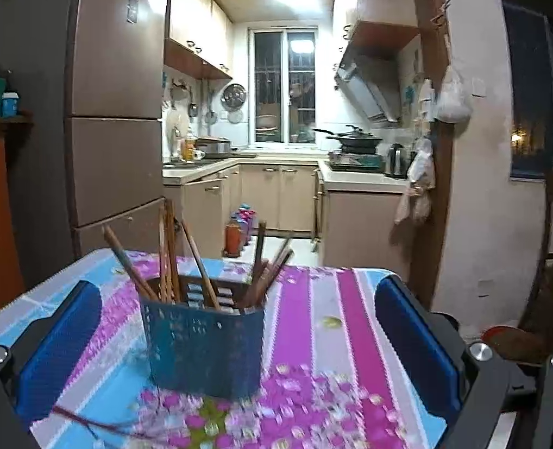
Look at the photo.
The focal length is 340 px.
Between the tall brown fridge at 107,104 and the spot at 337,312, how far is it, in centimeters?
About 94.9 cm apart.
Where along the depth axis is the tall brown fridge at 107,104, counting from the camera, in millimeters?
Approximately 958 mm.
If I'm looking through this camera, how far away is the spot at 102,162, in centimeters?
98.5 cm or so.
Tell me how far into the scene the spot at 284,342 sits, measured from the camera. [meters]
0.503 m.
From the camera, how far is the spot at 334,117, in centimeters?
342.8 cm from the camera.
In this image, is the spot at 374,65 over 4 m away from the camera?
No
